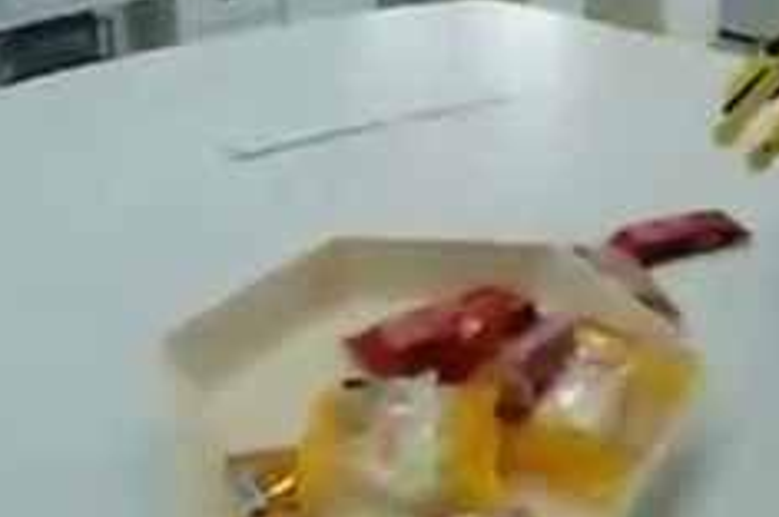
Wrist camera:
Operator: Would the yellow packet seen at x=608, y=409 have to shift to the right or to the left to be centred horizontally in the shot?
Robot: left
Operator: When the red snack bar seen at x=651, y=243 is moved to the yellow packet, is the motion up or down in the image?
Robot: down
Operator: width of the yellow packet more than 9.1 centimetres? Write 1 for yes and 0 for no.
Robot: 0
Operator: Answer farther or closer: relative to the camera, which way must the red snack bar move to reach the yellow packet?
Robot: closer
